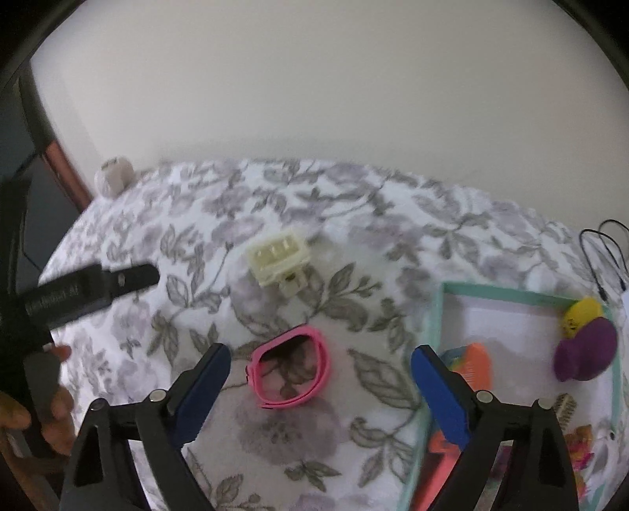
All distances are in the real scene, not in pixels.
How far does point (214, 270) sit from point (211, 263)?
0.035 feet

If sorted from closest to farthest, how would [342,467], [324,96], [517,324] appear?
[342,467] < [517,324] < [324,96]

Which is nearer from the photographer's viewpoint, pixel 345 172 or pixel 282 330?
pixel 282 330

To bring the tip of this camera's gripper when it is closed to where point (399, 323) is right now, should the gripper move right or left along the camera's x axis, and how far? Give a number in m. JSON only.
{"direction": "right", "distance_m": 0.059}

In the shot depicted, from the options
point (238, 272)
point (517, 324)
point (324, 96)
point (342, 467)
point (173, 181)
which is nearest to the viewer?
point (342, 467)

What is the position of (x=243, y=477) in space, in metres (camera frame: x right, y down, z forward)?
(-0.052, 0.139, 0.119)

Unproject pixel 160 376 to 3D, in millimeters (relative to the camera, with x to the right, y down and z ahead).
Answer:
(-139, 87, 167)

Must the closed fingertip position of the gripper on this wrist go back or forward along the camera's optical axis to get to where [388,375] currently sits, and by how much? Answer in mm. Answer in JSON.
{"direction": "forward", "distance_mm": 23}

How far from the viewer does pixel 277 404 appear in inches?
5.46

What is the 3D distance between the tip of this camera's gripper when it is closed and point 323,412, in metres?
0.056

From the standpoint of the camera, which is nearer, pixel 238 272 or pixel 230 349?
pixel 230 349

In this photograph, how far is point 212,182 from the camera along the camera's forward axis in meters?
0.324

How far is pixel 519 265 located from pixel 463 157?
0.166 m

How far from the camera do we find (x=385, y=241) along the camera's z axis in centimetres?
21.4

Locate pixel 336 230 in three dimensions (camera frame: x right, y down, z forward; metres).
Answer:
(0.017, -0.045, 0.227)

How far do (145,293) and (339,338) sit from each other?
0.218 meters

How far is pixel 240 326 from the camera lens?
7.37 inches

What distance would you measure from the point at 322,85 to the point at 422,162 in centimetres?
17.2

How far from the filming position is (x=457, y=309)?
0.536 ft

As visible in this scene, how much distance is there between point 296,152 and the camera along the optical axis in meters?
0.345

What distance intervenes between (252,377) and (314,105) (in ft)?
1.085

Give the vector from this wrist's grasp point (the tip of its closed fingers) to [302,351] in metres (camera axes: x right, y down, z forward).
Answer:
(-0.013, 0.017, 0.041)

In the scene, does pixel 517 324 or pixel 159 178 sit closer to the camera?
pixel 517 324

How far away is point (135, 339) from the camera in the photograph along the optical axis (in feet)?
0.624

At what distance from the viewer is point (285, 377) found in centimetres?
16.0

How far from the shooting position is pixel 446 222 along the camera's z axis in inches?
8.67

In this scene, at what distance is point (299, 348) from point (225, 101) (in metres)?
0.393
